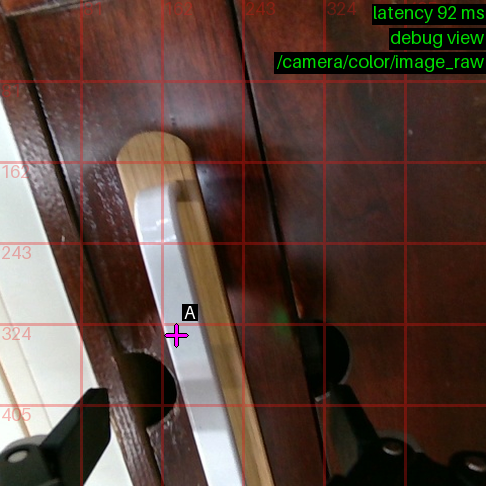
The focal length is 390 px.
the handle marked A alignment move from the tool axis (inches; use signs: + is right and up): [-0.5, +1.0]
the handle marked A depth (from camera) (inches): 5.6
